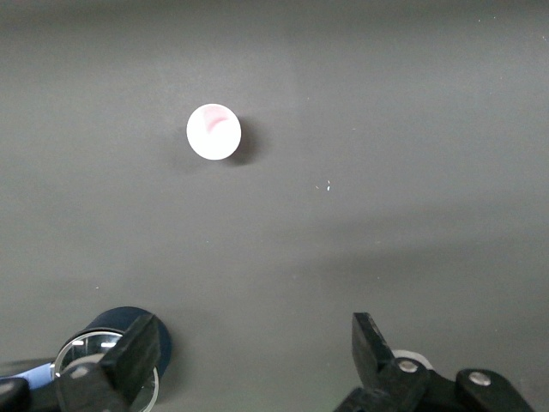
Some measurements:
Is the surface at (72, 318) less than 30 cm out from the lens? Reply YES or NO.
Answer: NO
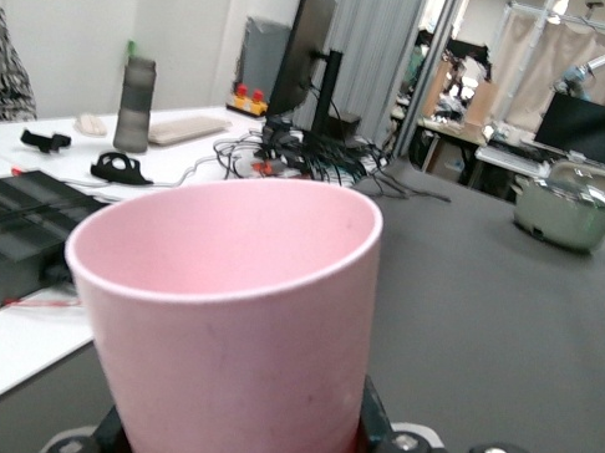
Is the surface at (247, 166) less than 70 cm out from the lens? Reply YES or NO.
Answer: NO
